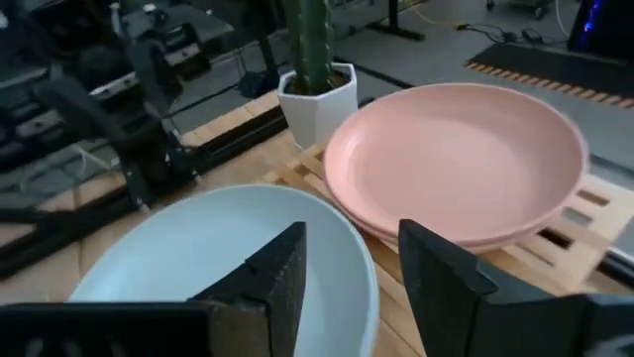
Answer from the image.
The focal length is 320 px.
Prompt: what is distance of the point at (494, 189) to the camera
Spell it out.
Response: twenty-five centimetres

Prompt: please estimate depth for the point at (199, 145)
Spell it out.
Response: sixty-nine centimetres

Prompt: Next: depth of the point at (380, 32) minus depth of the point at (389, 63). Spell it out.
Response: fifty-seven centimetres

Prompt: Compare the depth of the point at (503, 44) and the point at (369, 198); which is closer to the camera?
Response: the point at (369, 198)

Prompt: the depth at the point at (254, 232)? Spell it out.
Response: twenty-six centimetres

Prompt: how far between the point at (389, 63) and the point at (494, 189)
Spell it out.
Response: two hundred eighty-two centimetres

Prompt: Can you estimate how far the point at (380, 32) is from the point at (254, 232)? Spell it out.
Response: three hundred sixty centimetres

